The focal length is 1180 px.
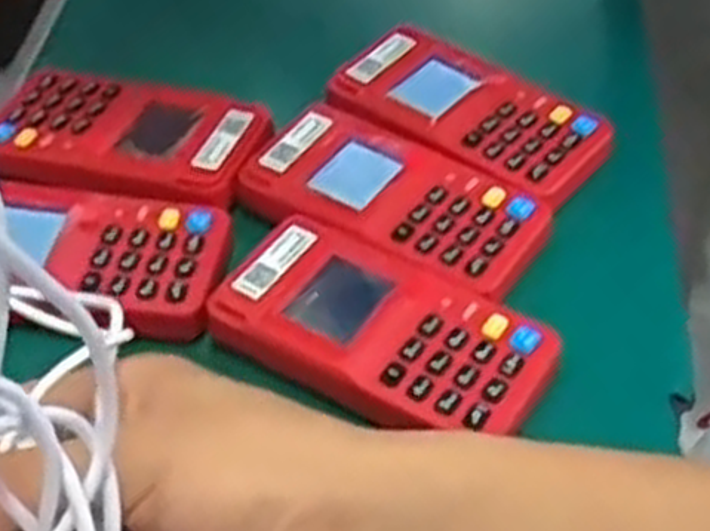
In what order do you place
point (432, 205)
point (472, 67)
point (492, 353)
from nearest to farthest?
point (492, 353) → point (432, 205) → point (472, 67)

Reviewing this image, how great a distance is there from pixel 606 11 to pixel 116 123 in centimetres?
26.0

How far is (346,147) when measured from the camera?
0.496 meters

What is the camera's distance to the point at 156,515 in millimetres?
308

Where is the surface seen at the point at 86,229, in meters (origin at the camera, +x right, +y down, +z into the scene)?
(-0.105, -0.014, 0.469)

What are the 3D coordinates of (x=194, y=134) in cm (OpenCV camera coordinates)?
(-6.8, -5.6, 50.1)

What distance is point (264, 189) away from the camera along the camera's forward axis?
477 millimetres

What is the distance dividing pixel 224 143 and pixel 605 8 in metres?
0.228

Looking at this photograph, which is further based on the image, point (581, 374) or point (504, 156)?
point (504, 156)

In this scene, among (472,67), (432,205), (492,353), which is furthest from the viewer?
(472,67)

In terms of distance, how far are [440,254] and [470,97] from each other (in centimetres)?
9.9

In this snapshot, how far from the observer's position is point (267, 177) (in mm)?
480

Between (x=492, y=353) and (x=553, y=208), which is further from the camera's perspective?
(x=553, y=208)

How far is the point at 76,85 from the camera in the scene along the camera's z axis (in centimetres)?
53.7

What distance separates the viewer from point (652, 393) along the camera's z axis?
427 mm

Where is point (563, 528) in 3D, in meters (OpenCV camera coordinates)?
(0.056, 0.071, 0.322)

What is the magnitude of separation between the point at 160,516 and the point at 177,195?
0.199m

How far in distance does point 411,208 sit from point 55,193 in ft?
0.470

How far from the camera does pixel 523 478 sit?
324mm

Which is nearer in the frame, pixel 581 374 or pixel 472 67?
pixel 581 374

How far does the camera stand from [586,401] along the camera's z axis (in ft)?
1.385

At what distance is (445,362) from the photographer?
0.419 m

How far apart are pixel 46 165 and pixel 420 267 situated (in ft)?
0.538
